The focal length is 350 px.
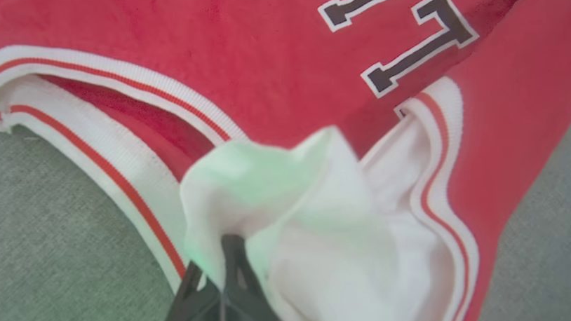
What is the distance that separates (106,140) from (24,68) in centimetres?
3.5

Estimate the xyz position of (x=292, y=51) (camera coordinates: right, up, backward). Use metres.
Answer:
(0.002, 0.044, -0.144)

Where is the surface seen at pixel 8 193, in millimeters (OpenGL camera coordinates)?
(-102, -11, -111)

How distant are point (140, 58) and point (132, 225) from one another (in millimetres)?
63

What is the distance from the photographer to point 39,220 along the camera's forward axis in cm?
11.2

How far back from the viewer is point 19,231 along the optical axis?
109 millimetres

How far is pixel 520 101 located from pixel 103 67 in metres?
0.16

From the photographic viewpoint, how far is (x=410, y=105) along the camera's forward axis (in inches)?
5.53

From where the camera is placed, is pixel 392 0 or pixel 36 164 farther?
pixel 392 0

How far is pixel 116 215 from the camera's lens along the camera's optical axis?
12.0cm

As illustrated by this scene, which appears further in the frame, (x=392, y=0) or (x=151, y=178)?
(x=392, y=0)

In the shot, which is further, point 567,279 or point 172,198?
point 567,279

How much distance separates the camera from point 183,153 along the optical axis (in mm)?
124

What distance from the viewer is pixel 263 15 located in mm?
143

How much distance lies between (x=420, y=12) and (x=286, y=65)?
6.7 cm

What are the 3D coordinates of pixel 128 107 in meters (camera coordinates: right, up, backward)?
(-0.059, 0.020, -0.124)

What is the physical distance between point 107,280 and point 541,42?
19.8cm

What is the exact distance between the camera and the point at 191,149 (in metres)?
0.13

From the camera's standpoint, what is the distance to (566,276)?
0.574 feet

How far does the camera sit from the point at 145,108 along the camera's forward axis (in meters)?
0.13
